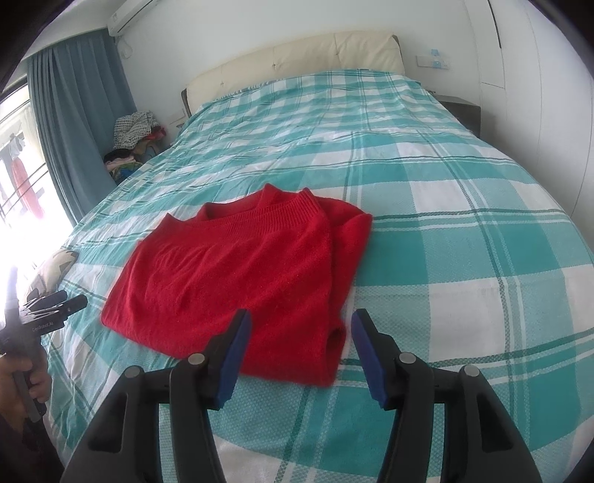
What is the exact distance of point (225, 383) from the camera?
0.072 meters

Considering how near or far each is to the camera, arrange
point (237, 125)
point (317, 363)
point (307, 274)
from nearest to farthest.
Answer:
1. point (317, 363)
2. point (307, 274)
3. point (237, 125)

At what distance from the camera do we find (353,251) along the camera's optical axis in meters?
0.221

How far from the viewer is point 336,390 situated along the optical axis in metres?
0.150

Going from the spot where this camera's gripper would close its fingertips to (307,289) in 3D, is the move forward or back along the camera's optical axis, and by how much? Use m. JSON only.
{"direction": "forward", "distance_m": 0.076}

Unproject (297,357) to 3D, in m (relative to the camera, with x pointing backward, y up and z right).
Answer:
(-0.167, -0.080, -0.002)

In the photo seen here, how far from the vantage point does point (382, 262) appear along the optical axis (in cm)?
22.3

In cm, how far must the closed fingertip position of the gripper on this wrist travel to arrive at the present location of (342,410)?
8.2

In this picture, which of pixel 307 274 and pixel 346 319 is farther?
pixel 307 274

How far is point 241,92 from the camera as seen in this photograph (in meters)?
1.204

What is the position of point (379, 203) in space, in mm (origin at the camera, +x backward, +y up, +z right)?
(-282, 67, 103)

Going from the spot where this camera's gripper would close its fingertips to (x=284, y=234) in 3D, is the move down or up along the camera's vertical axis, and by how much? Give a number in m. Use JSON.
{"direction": "up", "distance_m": 0.061}

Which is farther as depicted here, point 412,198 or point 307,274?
point 412,198

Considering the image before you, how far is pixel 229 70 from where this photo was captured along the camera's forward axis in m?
1.193

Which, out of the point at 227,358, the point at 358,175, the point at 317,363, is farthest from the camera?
the point at 358,175

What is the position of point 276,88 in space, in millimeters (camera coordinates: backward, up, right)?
(-1081, 977, -143)

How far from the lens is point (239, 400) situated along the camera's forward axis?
0.155 meters

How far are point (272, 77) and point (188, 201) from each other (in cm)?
126.0

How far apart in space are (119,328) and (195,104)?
1.872 metres

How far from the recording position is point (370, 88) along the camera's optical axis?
3.115 feet

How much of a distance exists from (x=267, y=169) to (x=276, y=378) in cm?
41.1

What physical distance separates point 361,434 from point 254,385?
9.3cm

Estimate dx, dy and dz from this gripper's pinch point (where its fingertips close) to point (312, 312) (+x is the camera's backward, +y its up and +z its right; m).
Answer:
(-0.056, -0.011, 0.009)

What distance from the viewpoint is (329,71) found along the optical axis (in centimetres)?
101.7

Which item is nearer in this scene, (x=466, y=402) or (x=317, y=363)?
(x=466, y=402)

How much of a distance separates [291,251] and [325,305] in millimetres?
83

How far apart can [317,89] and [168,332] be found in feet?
4.355
